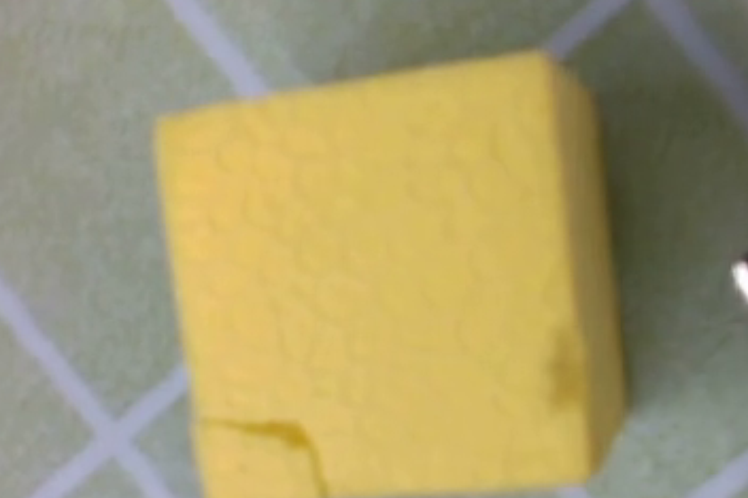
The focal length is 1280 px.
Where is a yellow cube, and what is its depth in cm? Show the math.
Pixel: (387, 239)
Opposite edges: (368, 80), (422, 492)
Span in the image = sqrt((422 - 368)**2 + (492 - 80)**2) = 416 px
Actual span ~ 3.4 cm
Depth = focal length * actual span / span in the image = 1280 * 3.4 / 416 = 10.5 cm
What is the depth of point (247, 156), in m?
0.108
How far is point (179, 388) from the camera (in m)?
0.149
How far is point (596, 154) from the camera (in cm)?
12.8
